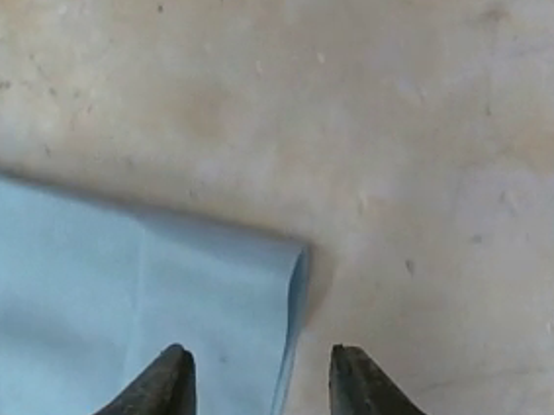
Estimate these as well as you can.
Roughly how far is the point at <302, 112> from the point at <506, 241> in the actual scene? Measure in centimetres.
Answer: It's about 5.8 centimeters.
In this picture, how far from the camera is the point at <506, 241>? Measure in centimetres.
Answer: Roughly 18.0 centimeters from the viewpoint.
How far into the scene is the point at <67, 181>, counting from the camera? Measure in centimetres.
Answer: About 20.6 centimeters.
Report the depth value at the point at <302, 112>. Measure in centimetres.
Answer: 19.1 centimeters, roughly.
